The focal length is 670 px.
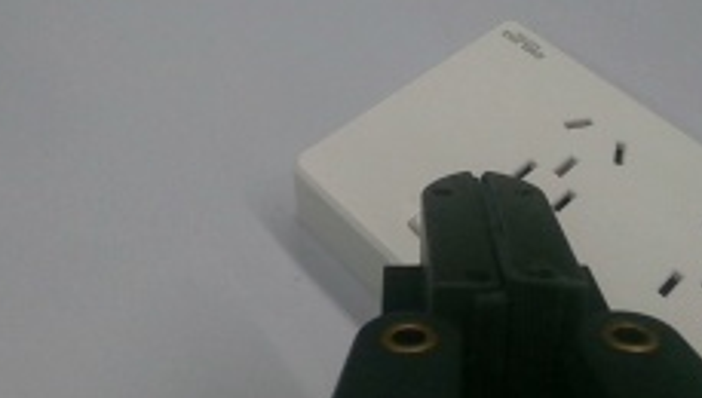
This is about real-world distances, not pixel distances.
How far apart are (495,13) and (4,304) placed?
18.4 centimetres

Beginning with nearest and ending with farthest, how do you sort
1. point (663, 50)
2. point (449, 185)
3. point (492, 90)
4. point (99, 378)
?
1. point (449, 185)
2. point (99, 378)
3. point (492, 90)
4. point (663, 50)

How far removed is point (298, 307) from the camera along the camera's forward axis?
17.4 centimetres

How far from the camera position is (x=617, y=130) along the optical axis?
17.7 centimetres

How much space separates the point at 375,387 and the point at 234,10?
202 mm

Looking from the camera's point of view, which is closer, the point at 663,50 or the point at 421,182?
the point at 421,182

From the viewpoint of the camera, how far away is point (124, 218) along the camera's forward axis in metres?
0.189

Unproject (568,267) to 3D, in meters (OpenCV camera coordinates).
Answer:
(0.027, 0.008, 0.080)

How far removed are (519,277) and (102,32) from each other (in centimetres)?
19.9

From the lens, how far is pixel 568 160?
170 millimetres

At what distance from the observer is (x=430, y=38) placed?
0.235 metres

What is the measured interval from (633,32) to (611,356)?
0.673ft

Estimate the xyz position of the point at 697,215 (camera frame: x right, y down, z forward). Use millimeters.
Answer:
(87, 4, 160)

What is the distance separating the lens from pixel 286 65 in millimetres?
226

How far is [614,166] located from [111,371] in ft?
0.443

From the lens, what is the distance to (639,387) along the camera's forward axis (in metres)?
0.062

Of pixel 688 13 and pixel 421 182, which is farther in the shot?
pixel 688 13

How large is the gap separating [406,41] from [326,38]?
2.8 centimetres

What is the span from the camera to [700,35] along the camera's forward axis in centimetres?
23.8

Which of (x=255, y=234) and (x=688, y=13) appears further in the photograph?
(x=688, y=13)

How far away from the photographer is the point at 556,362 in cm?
7.7

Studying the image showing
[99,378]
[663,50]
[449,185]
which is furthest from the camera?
[663,50]

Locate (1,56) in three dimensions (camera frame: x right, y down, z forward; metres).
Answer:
(-0.114, -0.047, 0.226)
